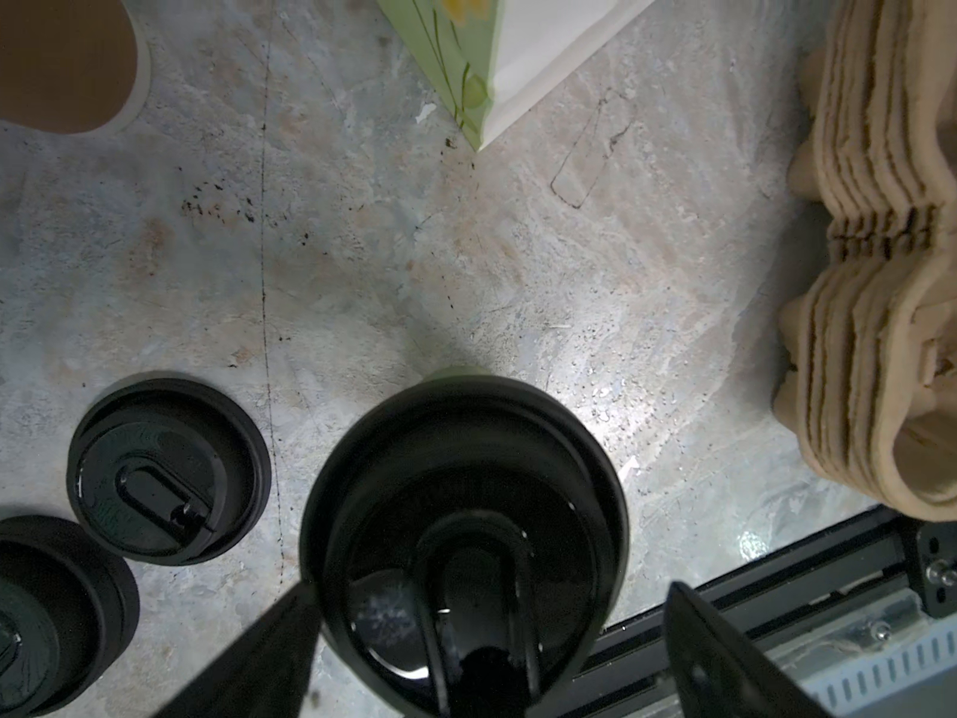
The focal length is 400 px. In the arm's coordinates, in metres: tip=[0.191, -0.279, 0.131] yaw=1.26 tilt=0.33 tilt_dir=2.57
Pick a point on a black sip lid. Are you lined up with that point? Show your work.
Black sip lid: pixel (466, 546)
Going straight down, the gripper lands at: (487, 602)
Error right in the picture ≈ -0.004 m
Error up in the picture ≈ 0.013 m
Picture right, in the arm's axes = (cos(yaw), sin(yaw)) = (cos(1.26), sin(1.26)) = (0.306, 0.952)
Picture up, in the arm's axes = (-sin(yaw), cos(yaw)) = (-0.952, 0.306)
Move = error right * picture right + error up * picture up = -0.004 * (0.306, 0.952) + 0.013 * (-0.952, 0.306) = (-0.014, 0.000) m
Goal = tip + move = (0.191, -0.279) + (-0.014, 0.000) = (0.177, -0.279) m
Distance to move = sqrt((-0.014)^2 + 0.000^2) = 0.014 m
Lined up (within 0.02 m)? 0.014 < 0.02, so yes
